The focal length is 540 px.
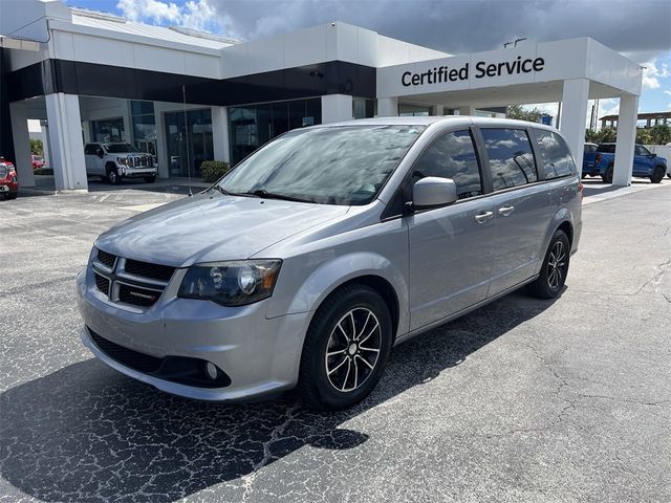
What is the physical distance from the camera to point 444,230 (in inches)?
154

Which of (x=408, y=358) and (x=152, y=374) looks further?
(x=408, y=358)

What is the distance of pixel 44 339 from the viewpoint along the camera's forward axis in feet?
15.4

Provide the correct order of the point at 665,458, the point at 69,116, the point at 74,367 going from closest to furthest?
the point at 665,458 → the point at 74,367 → the point at 69,116

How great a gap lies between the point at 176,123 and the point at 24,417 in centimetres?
2720

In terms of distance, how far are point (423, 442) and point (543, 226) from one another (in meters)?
3.03

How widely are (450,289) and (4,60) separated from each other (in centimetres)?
2552

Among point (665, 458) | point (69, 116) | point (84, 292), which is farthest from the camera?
point (69, 116)

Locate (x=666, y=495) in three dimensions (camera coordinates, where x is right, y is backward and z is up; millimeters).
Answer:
(1609, -2611, -1185)

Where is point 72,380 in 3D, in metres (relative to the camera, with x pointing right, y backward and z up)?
(-1.90, -3.88, -0.94)

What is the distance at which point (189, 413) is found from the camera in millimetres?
3418

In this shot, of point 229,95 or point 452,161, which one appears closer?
point 452,161

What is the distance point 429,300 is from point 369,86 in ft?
63.2

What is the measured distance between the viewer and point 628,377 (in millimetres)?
3928

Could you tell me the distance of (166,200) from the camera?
17.7 metres

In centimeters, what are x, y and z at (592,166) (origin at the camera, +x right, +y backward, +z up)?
(1237, -2581, 411)

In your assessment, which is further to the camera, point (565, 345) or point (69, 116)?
point (69, 116)

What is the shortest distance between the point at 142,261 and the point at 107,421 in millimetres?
1060

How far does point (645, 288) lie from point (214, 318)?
5611 millimetres

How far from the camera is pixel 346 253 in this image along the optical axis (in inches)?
127

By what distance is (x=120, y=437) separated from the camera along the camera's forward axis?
3129mm

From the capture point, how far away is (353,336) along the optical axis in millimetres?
3373

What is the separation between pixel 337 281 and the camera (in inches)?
123
